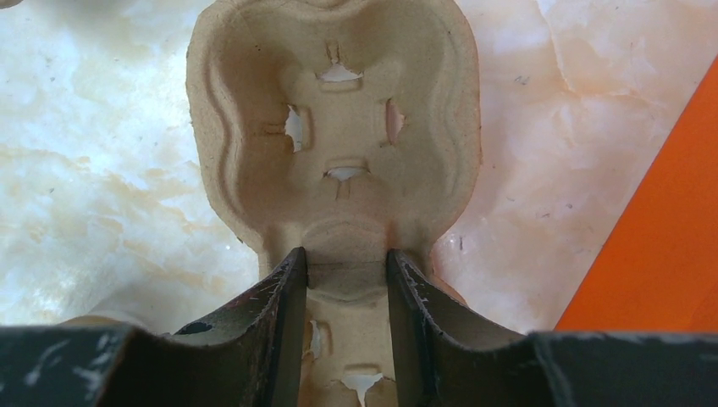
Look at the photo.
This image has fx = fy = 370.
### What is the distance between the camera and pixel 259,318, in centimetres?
The camera is 7.9 centimetres from pixel 259,318.

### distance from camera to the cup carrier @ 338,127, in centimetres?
17.2 centimetres.

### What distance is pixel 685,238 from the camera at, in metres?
I'd say 0.144 metres.

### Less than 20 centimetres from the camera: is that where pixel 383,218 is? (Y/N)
Y

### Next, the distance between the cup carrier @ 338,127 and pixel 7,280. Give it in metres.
Roughly 0.208 metres.

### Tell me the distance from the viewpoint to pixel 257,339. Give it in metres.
0.067 metres from the camera.

